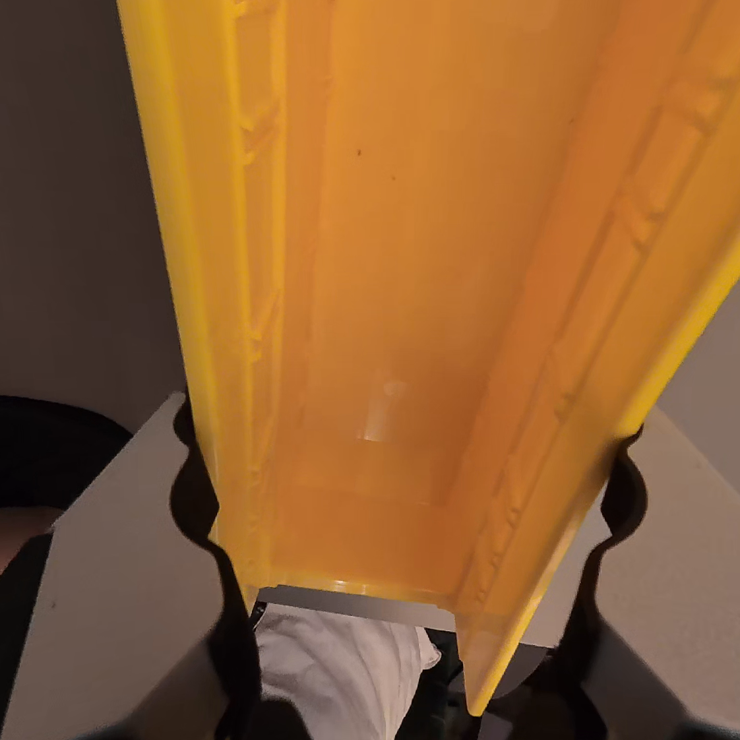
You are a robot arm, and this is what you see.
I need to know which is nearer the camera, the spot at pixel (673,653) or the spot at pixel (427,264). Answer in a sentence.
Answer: Measured from the camera, the closer of the spot at pixel (673,653) and the spot at pixel (427,264) is the spot at pixel (673,653).
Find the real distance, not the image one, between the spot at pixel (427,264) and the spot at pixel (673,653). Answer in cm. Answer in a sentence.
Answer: A straight line from the spot at pixel (427,264) to the spot at pixel (673,653) would be 16.6 cm long.
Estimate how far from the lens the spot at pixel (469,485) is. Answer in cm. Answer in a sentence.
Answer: The spot at pixel (469,485) has a depth from the camera of 22.7 cm.
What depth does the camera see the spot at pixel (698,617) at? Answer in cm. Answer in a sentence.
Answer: The spot at pixel (698,617) sits 6.4 cm from the camera.
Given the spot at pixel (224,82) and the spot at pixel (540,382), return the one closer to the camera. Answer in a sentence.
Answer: Of the spot at pixel (540,382) and the spot at pixel (224,82), the one nearer the lens is the spot at pixel (224,82).
